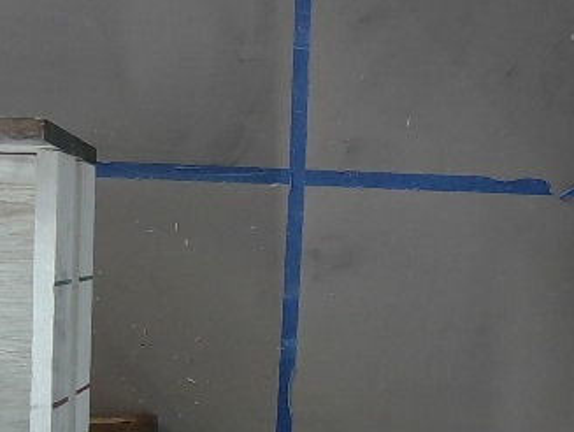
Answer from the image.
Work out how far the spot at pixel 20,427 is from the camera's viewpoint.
384 millimetres
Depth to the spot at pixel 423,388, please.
506 millimetres
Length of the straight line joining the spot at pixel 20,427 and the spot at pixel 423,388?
246 millimetres
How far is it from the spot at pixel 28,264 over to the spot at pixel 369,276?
211 millimetres
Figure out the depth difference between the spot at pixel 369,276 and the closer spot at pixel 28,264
119 millimetres
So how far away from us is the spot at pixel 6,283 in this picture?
385 millimetres
